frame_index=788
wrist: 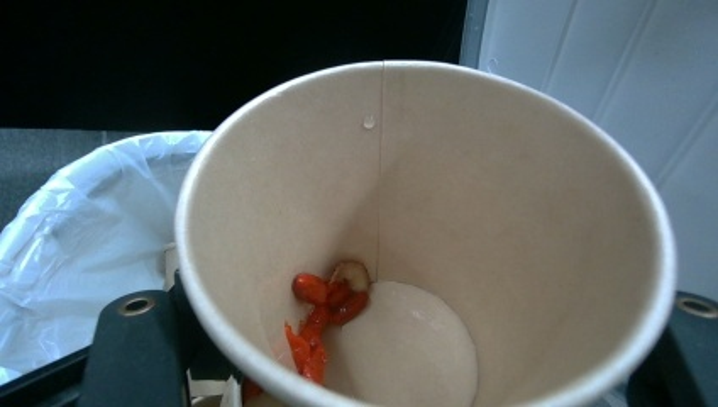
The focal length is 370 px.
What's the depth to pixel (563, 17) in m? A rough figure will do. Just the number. 0.14
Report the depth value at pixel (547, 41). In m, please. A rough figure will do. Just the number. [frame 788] 0.15
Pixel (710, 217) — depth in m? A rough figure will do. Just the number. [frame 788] 0.10
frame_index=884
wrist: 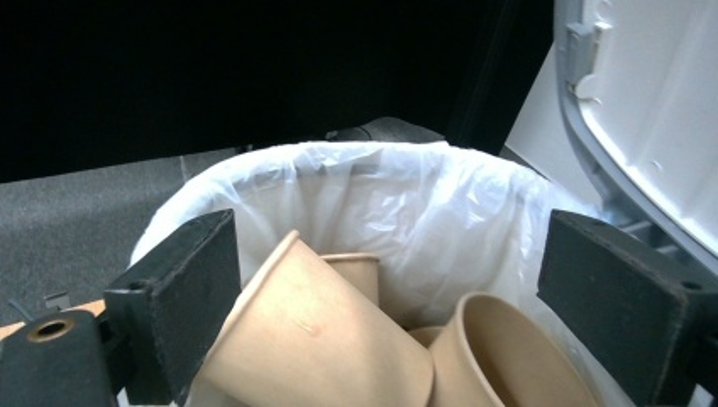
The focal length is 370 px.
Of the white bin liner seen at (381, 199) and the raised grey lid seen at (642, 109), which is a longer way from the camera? white bin liner
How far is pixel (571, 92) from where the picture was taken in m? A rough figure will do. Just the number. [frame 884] 0.19
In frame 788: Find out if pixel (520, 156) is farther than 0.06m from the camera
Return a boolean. true
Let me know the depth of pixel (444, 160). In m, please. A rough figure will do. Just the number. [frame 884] 0.21
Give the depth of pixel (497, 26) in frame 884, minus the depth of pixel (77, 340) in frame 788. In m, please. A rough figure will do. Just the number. 1.09
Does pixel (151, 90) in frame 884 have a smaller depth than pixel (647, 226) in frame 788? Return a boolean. false
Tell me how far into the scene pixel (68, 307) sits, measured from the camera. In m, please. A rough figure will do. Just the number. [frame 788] 0.14
